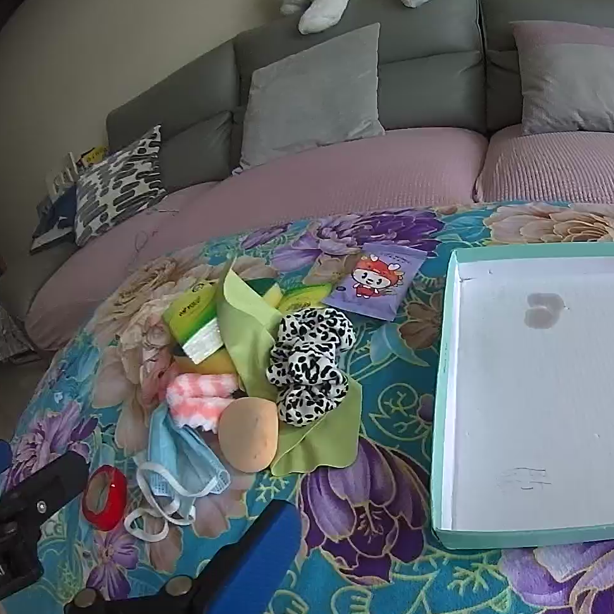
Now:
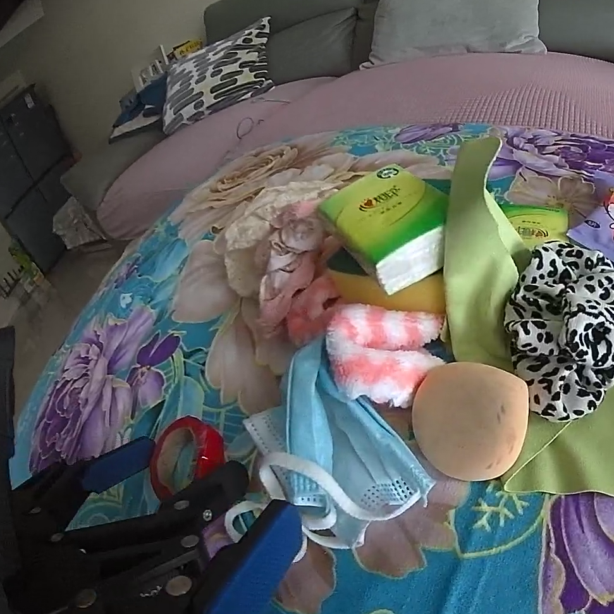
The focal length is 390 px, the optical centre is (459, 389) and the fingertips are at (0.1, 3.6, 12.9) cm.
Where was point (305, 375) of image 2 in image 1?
[158, 419]
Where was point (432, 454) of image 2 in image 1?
[229, 458]
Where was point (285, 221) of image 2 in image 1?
[147, 327]
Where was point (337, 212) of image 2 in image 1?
[169, 318]
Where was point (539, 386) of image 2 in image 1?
[281, 404]
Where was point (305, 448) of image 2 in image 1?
[157, 459]
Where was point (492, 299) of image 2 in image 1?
[259, 356]
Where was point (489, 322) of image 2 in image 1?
[261, 371]
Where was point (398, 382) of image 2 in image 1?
[204, 415]
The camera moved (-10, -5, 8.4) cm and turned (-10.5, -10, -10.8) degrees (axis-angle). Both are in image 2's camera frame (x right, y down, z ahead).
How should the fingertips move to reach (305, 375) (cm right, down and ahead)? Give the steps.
Same point in image 1: (158, 419)
Lens distortion: too large to triangulate
Depth ~ 15.3 cm
Right of the camera ~ -6.4 cm
Down from the camera ~ -0.6 cm
From the fingertips = (right, down, depth) - fingertips = (-6.4, -0.6, 15.3) - (0.1, 3.6, 12.9) = (-6.5, -4.2, 2.4) cm
Between the fingers? no
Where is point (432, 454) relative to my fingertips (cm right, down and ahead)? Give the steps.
Same point in image 1: (229, 458)
Lens distortion: too large to triangulate
Depth ~ 15.9 cm
Right of the camera = (x - centre x) * depth / focal length = (432 - 459) * 15.9 / 390 = -1.1 cm
Down from the camera = (y - centre y) * depth / focal length = (454 - 389) * 15.9 / 390 = 2.6 cm
From the fingertips = (right, down, depth) - fingertips = (-1.1, 2.6, 15.9) - (0.1, 3.6, 12.9) = (-1.2, -1.0, 3.0) cm
Between the fingers? no
